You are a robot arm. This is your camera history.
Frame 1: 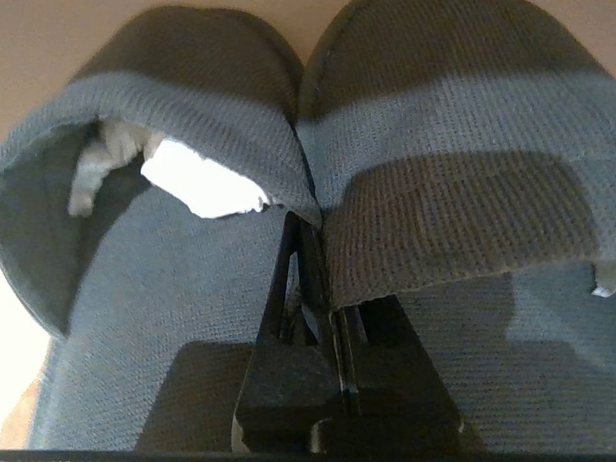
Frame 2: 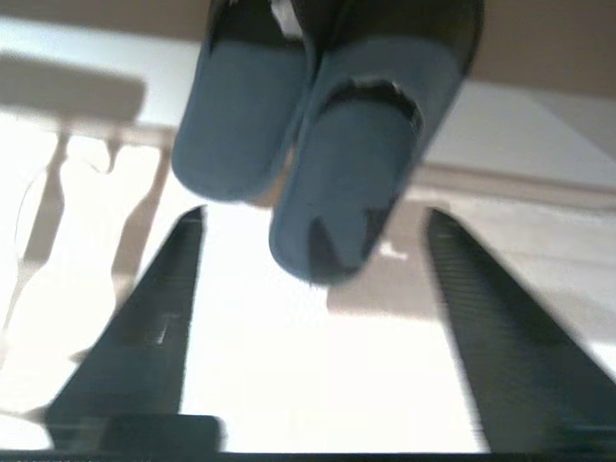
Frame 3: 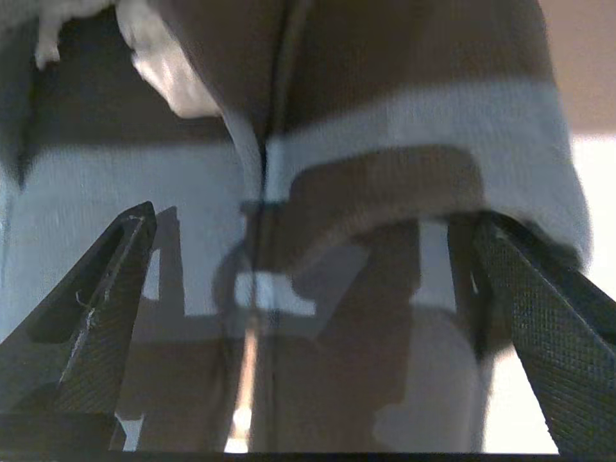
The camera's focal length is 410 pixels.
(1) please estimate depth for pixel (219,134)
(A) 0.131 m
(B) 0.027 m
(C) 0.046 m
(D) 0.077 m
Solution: (A)
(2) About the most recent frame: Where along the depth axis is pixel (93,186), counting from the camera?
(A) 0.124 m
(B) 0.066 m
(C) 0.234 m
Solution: (A)
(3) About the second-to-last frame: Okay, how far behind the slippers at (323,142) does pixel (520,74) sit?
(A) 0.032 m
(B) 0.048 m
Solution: (B)
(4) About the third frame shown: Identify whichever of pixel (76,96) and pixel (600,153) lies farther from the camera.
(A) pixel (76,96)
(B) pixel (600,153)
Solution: (B)
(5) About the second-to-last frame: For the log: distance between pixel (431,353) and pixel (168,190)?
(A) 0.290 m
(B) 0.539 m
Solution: (A)
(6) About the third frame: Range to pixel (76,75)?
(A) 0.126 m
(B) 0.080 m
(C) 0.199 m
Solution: (A)
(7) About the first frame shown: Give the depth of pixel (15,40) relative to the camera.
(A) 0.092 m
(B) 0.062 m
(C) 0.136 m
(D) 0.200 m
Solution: (D)
